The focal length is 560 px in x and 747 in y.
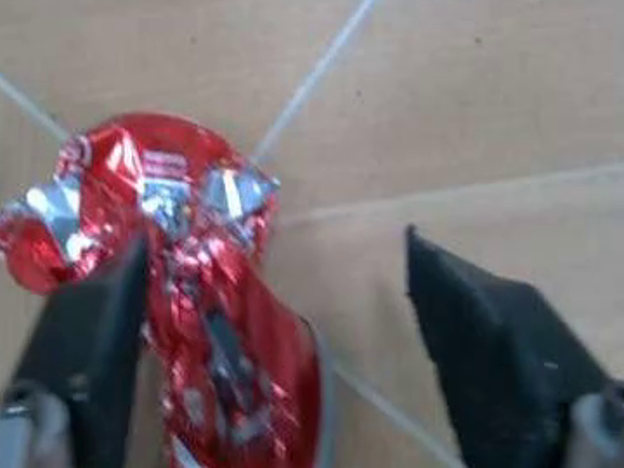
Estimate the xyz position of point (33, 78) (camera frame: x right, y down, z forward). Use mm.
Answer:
(-118, -50, 225)

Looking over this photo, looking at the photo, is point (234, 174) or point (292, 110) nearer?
point (234, 174)

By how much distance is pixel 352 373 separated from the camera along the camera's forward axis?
181 millimetres

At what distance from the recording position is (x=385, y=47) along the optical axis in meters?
0.245

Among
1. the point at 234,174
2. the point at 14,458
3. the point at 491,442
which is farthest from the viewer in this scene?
the point at 234,174

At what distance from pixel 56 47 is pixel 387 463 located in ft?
0.610

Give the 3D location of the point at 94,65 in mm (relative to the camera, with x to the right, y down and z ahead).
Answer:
(-93, -54, 231)

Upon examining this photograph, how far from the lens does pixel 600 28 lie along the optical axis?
25.7 cm

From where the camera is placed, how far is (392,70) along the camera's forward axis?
23.9 cm

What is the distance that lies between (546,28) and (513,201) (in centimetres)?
7.3

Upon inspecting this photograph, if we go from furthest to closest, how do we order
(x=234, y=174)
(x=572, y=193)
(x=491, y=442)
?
1. (x=572, y=193)
2. (x=234, y=174)
3. (x=491, y=442)

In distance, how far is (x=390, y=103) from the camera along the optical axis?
23.2 centimetres

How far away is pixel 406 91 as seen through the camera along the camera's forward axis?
0.772ft

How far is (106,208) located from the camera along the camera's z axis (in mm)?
144

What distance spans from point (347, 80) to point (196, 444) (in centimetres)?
14.1

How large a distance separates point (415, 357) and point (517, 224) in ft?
0.184

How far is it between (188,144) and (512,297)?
3.72 inches

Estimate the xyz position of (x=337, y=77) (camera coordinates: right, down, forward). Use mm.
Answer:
(9, -47, 236)

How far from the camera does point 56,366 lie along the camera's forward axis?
3.50 inches

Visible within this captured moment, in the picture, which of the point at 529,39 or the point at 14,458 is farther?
the point at 529,39

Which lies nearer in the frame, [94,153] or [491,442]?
[491,442]

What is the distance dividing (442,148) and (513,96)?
0.037 metres

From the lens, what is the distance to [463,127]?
0.229 metres
